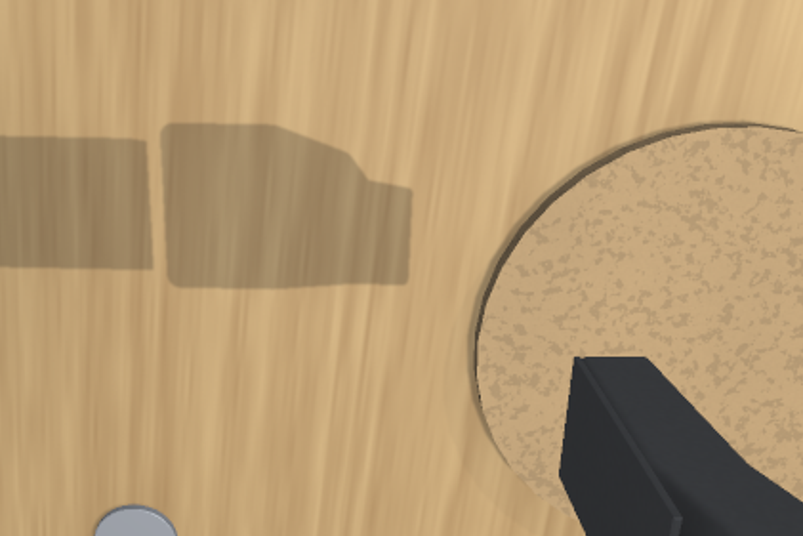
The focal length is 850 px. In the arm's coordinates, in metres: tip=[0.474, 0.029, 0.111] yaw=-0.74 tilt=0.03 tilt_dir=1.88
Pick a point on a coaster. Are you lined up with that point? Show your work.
Coaster: pixel (718, 302)
Going straight down, the gripper lands at: (259, 249)
Error right in the image ≈ 0.097 m
Error up in the image ≈ -0.008 m
Image right, in the arm's axes = (cos(yaw), sin(yaw)) = (cos(-0.74), sin(-0.74)) = (0.738, -0.674)
Image up, in the arm's axes = (-sin(yaw), cos(yaw)) = (0.674, 0.738)
Move = error right × image right + error up × image up = 0.097 × (0.738, -0.674) + (-0.008) × (0.674, 0.738) = (0.066, -0.071) m
Target = tip + move = (0.474, 0.029) + (0.066, -0.071) = (0.540, -0.042) m
Distance to move = √(0.066² + (-0.071)²) = 0.097 m
Lined up (within 0.02 m)? 0.097 ≥ 0.02, so no
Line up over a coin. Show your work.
Coin: pixel (136, 535)
Going straight down, the gripper lands at: (259, 249)
Error right in the image ≈ -0.030 m
Error up in the image ≈ -0.073 m
Image right, in the arm's axes = (cos(yaw), sin(yaw)) = (cos(-0.74), sin(-0.74)) = (0.738, -0.674)
Image up, in the arm's axes = (-sin(yaw), cos(yaw)) = (0.674, 0.738)
Move = error right × image right + error up × image up = -0.030 × (0.738, -0.674) + (-0.073) × (0.674, 0.738) = (-0.071, -0.034) m
Target = tip + move = (0.474, 0.029) + (-0.071, -0.034) = (0.403, -0.005) m
Distance to move = √((-0.071)² + (-0.034)²) = 0.079 m
Lined up already (within 0.02 m)? 0.079 ≥ 0.02, so no
